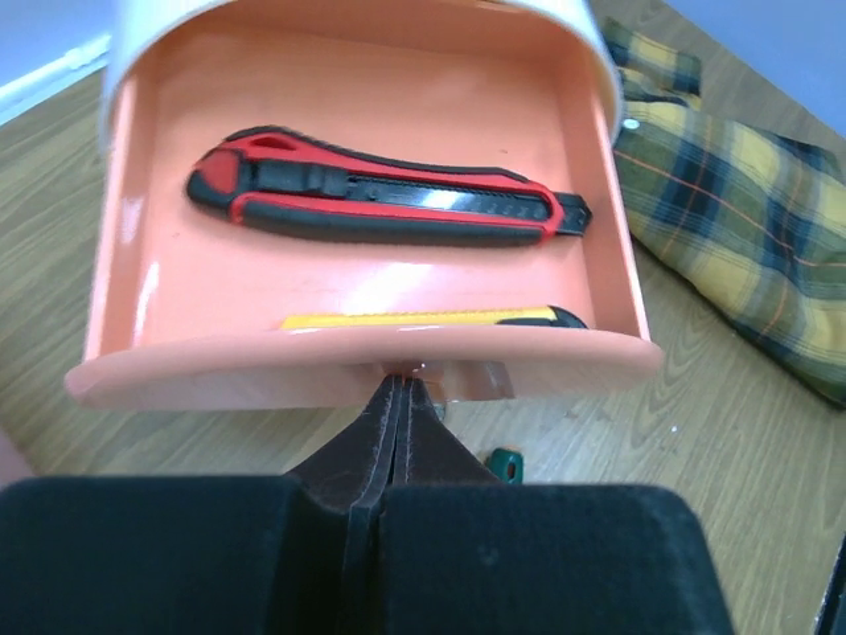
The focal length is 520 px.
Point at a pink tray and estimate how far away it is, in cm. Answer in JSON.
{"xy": [432, 80], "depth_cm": 22.5}
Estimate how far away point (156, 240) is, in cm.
18.1
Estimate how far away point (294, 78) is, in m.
0.211
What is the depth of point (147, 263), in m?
0.177
